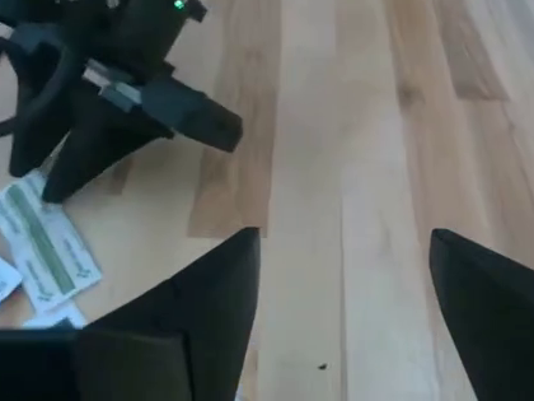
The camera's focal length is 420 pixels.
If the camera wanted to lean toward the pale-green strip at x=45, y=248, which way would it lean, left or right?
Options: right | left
left
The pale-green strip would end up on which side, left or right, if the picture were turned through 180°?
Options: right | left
right
